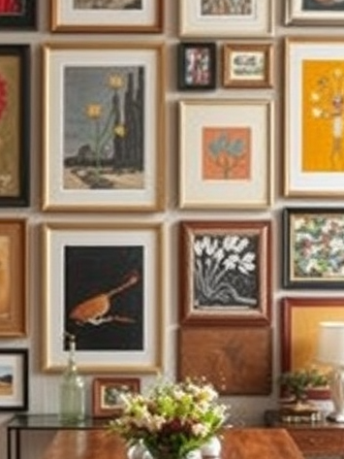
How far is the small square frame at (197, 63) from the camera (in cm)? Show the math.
Endpoints: (196, 41), (196, 92)
Actual span ~ 29.7 cm
Apparent span = 92 - 41 = 51 px
Focal length ~ 1060 px
Distance = focal length * actual span / apparent span = 1060 * 29.7 / 51 = 617.3 cm
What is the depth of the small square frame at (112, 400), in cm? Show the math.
Endpoints: (90, 389), (140, 389)
Actual span ~ 29.2 cm
Apparent span = 140 - 90 = 50 px
Distance = focal length * actual span / apparent span = 1060 * 29.2 / 50 = 619.0 cm
